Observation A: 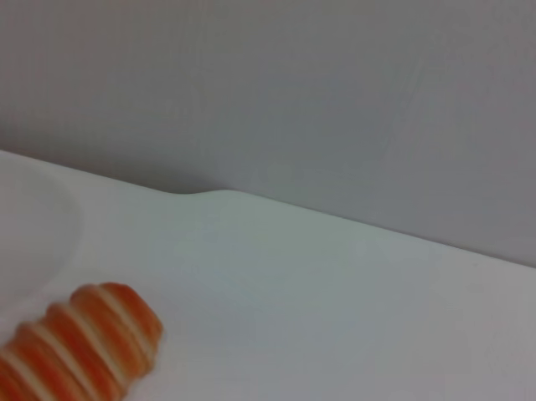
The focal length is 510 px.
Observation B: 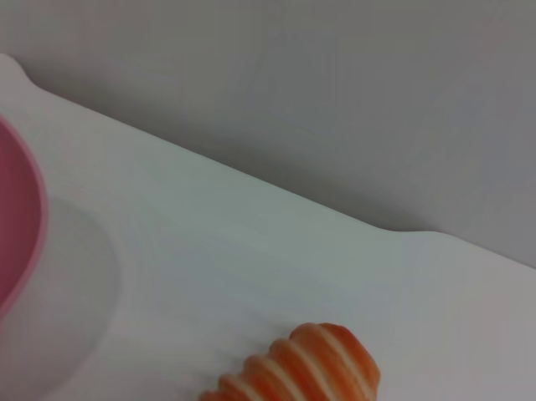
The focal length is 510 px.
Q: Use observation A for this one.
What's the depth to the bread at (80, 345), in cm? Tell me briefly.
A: Estimated at 26.0 centimetres.
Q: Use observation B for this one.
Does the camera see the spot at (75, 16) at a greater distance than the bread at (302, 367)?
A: Yes.
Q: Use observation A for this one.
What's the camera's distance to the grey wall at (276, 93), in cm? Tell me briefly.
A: The depth is 36.1 centimetres.
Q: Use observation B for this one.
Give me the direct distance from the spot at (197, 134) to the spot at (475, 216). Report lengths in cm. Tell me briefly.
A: Best guess: 23.1 centimetres.
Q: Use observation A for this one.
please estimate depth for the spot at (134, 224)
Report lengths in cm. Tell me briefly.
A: Its depth is about 37.6 centimetres.
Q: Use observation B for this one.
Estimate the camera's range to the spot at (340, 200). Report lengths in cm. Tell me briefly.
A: Close to 42.2 centimetres.
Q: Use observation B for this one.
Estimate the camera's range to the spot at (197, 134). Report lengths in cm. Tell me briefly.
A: 43.1 centimetres or so.
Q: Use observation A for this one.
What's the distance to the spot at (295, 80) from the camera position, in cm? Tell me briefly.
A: Somewhere near 35.1 centimetres.
